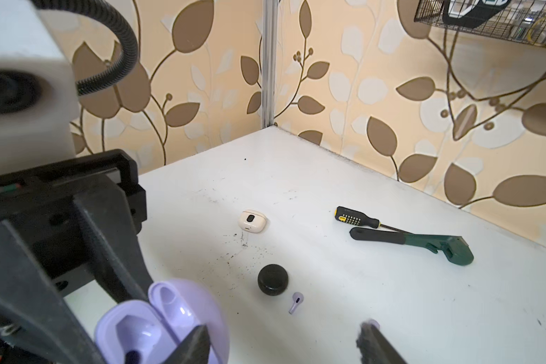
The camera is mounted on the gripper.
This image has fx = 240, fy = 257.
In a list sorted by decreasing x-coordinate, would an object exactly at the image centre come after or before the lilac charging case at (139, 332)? before
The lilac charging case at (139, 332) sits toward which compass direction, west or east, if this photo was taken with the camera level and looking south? east
